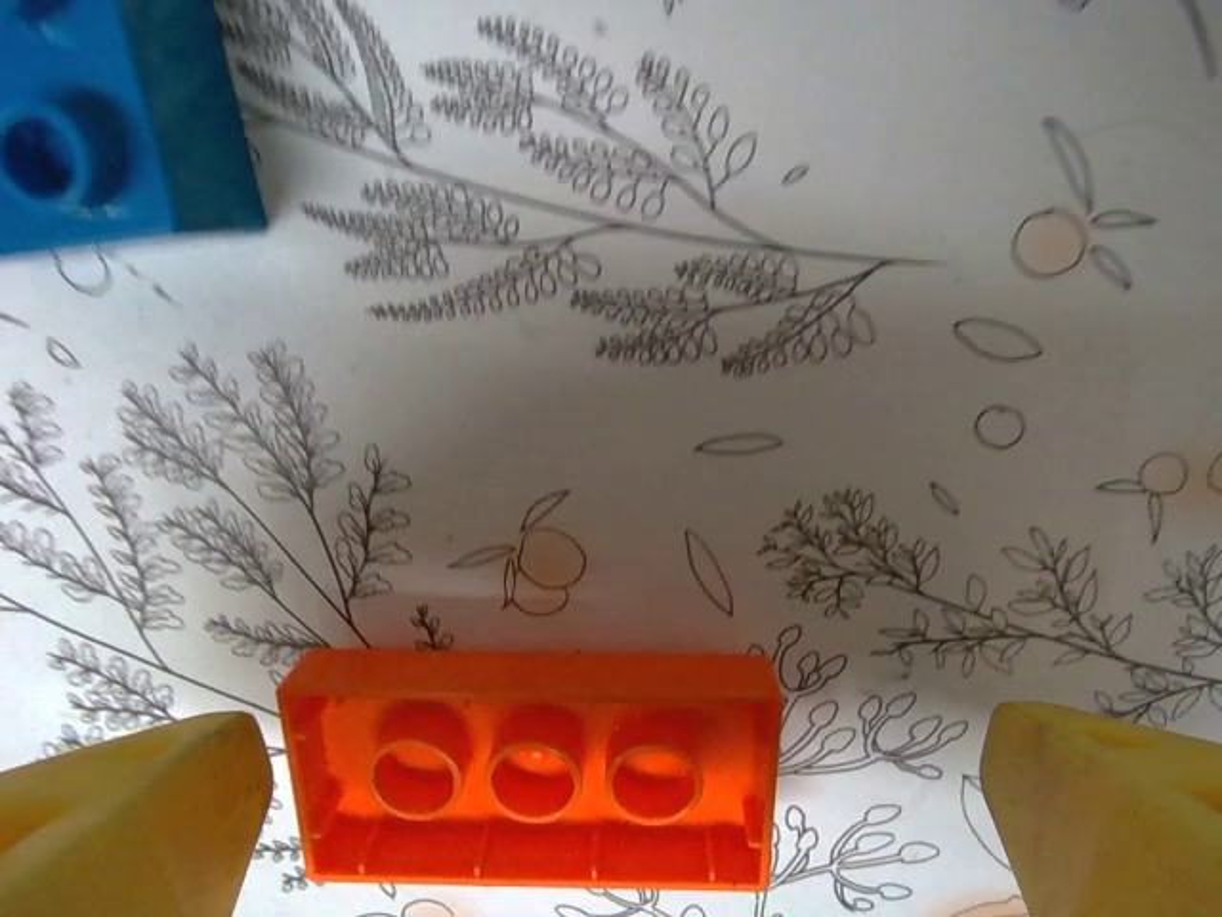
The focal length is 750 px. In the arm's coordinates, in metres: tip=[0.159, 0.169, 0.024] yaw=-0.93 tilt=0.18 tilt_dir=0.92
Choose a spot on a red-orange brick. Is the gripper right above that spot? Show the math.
Red-orange brick: pixel (529, 767)
Where the gripper would land: (627, 720)
Gap right in the image ~ -0.014 m
Gap up in the image ~ -0.009 m
Image right, in the arm's axes = (cos(yaw), sin(yaw)) = (cos(-0.93), sin(-0.93)) = (0.598, -0.802)
Image up, in the arm's axes = (-sin(yaw), cos(yaw)) = (0.802, 0.598)
Move = gap right * image right + gap up * image up = -0.014 * (0.598, -0.802) + (-0.009) * (0.802, 0.598) = (-0.016, 0.006) m
Target = tip + move = (0.159, 0.169) + (-0.016, 0.006) = (0.143, 0.175) m
Length of the move = sqrt((-0.016)**2 + 0.006**2) = 0.017 m
Lined up (within 0.02 m)? 0.017 < 0.02, so yes
